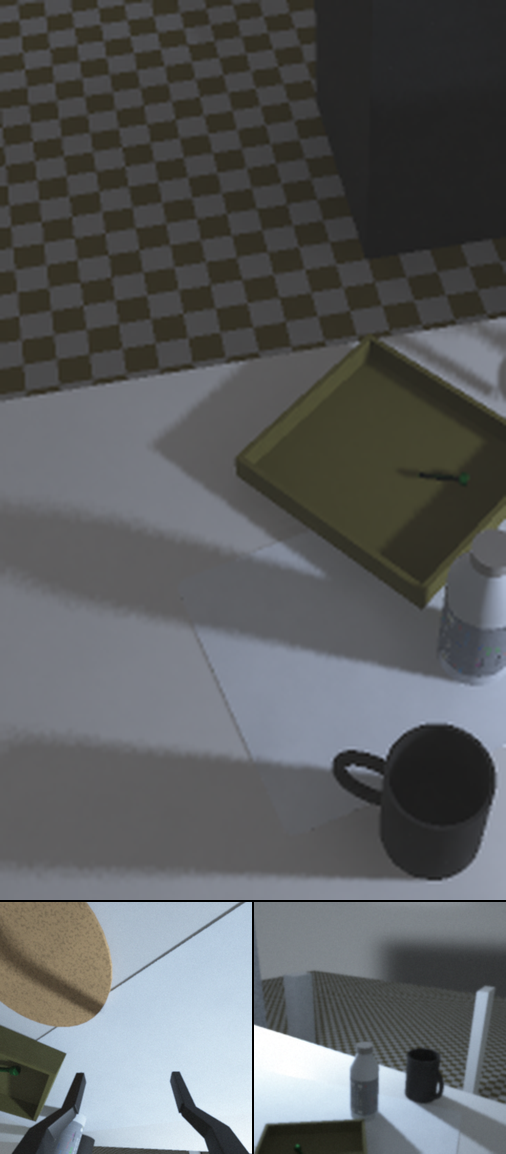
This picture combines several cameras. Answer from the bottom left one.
Operator: Which has the lower depth value, the coaster at (29, 939) or the bolt at (11, 1070)?
a: the bolt
b: the coaster
Robot: b
Operator: Which has the lower depth value, the surface at (239, 1051) or the surface at (29, 917)?
a: the surface at (239, 1051)
b: the surface at (29, 917)
Robot: b
Operator: Which has the lower depth value, the surface at (113, 1081) or the surface at (219, 941)?
a: the surface at (113, 1081)
b: the surface at (219, 941)
Robot: b
Operator: How far does the camera sit from the surface at (232, 983)?
a: 10.5 cm
b: 15.7 cm
c: 4.7 cm
d: 7.0 cm
Robot: a
Operator: How far does the camera sit from the surface at (176, 954)?
a: 15.3 cm
b: 9.9 cm
Robot: b
Operator: what depth is the surface at (86, 969) at
a: 10.7 cm
b: 20.4 cm
c: 3.0 cm
d: 5.6 cm
Robot: a
Operator: How much is the distance from the coaster at (29, 939) to the bolt at (11, 1070)?
a: 15.2 cm
b: 5.4 cm
c: 9.0 cm
Robot: a
Operator: how far the surface at (176, 954) from the surface at (113, 1081)
a: 15.1 cm
b: 7.5 cm
Robot: a
